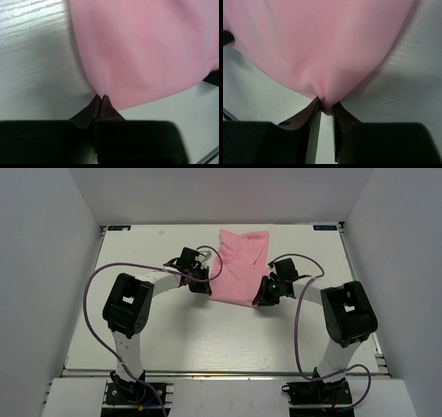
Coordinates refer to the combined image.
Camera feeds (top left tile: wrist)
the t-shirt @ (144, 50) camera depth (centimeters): 15.2
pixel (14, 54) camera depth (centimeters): 11.1
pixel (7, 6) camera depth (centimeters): 10.0
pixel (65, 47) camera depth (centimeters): 12.5
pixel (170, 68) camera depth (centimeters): 17.3
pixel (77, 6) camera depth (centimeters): 11.5
